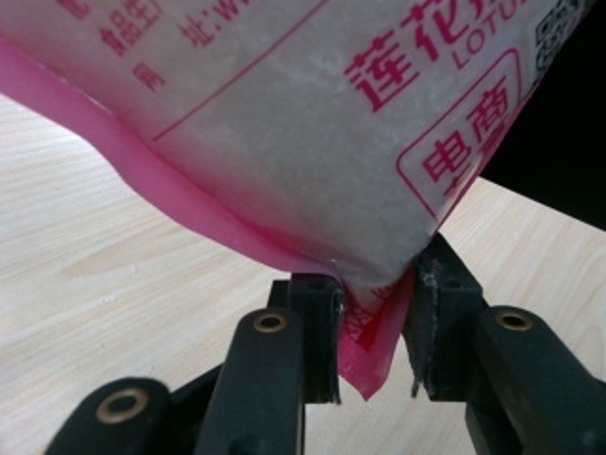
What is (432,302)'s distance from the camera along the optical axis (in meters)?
0.073

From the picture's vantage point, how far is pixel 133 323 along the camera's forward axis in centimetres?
16.0

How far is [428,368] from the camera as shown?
76mm

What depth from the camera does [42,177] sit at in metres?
0.232

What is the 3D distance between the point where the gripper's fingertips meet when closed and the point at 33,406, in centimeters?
11.2

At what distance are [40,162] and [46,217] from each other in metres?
0.058

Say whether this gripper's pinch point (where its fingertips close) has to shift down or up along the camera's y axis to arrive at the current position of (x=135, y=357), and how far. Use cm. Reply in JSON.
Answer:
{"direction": "down", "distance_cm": 3.8}

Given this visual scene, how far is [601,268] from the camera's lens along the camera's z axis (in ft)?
0.754

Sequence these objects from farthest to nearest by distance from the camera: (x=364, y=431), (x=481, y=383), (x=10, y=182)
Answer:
(x=10, y=182) > (x=364, y=431) > (x=481, y=383)

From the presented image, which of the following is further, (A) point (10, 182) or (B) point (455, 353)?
(A) point (10, 182)

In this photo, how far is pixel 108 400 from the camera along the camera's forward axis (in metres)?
0.059

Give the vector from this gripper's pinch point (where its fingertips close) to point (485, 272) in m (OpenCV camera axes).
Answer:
(0.079, 0.016, 0.100)

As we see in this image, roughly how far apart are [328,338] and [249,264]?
0.120m

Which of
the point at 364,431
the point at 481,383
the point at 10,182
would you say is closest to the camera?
the point at 481,383

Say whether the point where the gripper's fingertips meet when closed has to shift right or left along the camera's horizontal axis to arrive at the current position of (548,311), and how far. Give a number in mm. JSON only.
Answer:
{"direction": "right", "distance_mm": 102}

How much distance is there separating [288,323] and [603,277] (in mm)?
232

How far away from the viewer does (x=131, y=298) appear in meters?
0.170

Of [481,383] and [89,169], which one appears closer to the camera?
[481,383]

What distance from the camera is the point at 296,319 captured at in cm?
7.2

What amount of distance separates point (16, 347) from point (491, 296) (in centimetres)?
19.7

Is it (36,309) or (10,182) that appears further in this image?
(10,182)

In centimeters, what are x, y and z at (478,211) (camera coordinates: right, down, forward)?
(11.6, -1.1, 26.4)

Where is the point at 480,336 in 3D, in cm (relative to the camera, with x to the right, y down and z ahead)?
(3.0, 1.8, 6.7)

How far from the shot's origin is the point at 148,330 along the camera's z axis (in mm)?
158

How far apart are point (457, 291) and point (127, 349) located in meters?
0.124

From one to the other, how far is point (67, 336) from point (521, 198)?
286 millimetres

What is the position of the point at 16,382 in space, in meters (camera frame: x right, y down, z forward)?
(-0.091, 0.049, 0.137)
